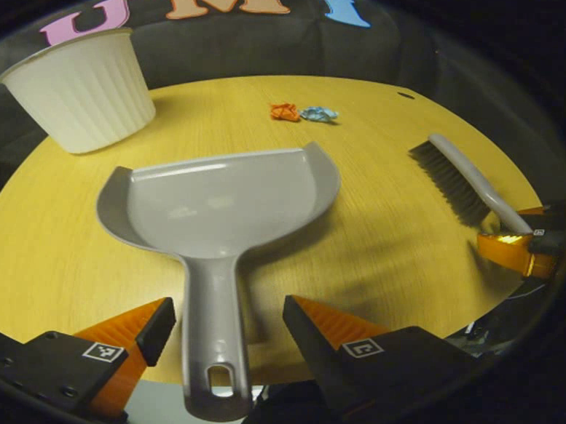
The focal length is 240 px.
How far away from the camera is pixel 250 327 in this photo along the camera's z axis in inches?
5.57

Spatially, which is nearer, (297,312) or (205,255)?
(297,312)

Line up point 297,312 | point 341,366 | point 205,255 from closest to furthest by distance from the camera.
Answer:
point 341,366
point 297,312
point 205,255

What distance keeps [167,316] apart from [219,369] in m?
0.06

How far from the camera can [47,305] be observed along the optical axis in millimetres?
114

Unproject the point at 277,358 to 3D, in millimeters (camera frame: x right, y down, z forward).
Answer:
(3, 111, 129)

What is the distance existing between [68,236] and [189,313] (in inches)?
7.25

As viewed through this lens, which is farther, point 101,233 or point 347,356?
point 101,233

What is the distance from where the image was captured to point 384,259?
0.19 metres

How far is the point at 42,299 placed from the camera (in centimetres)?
11.5

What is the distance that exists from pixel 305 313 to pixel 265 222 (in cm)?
10.5

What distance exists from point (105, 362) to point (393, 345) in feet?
0.38

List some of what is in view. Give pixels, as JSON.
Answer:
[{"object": "wooden table", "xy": [51, 246]}, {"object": "white ribbed garbage bin", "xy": [80, 93]}, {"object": "broom", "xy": [459, 181]}, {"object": "grey dustpan", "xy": [218, 198]}]

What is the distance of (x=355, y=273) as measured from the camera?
17.7cm

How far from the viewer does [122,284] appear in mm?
147

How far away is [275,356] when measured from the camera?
13.0cm

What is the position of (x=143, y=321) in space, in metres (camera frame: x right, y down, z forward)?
(-0.067, 0.064, 0.089)

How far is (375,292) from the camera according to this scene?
16.8 cm
